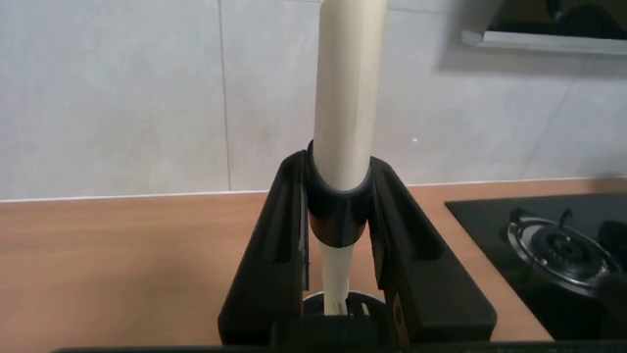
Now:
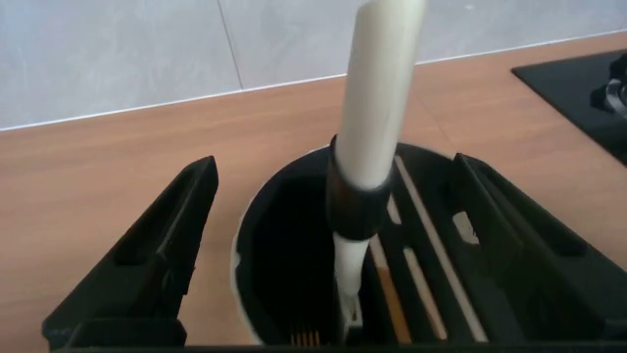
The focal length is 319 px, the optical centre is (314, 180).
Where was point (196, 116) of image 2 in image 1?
[186, 212]
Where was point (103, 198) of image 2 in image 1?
[94, 286]
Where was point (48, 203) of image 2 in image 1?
[37, 286]
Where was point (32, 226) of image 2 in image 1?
[19, 310]
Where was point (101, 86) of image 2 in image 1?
[101, 172]
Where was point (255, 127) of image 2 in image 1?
[238, 230]
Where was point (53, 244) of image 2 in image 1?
[40, 331]
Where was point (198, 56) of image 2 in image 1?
[196, 160]
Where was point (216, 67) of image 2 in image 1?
[209, 170]
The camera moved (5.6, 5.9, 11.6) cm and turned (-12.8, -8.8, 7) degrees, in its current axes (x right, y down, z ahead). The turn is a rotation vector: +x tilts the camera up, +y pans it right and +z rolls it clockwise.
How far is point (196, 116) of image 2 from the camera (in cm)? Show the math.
In image 1: (186, 212)
Lens distortion: small
Corrected for the turn = (186, 212) rotated by (12.8, 8.8, -7) degrees = (241, 152)
Shift in x = 241 - 196 = 45 px
Pixels from centre = 241 - 314 = -73 px
Depth = (focal length · move right - pixels from centre · move ahead) / shift = (319 · 5.6 - (-73) · 11.6) / 45 = (1786.4 - (-846.8)) / 45 = 2633.2 / 45 = 58.5 cm
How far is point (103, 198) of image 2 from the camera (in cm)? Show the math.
In image 1: (94, 286)
Lens distortion: small
Corrected for the turn = (94, 286) rotated by (12.8, 8.8, -7) degrees = (177, 225)
Shift in x = 177 - 103 = 74 px
Pixels from centre = 177 - 314 = -137 px
Depth = (focal length · move right - pixels from centre · move ahead) / shift = (319 · 5.6 - (-137) · 11.6) / 74 = (1786.4 - (-1589.2)) / 74 = 3375.6 / 74 = 45.6 cm
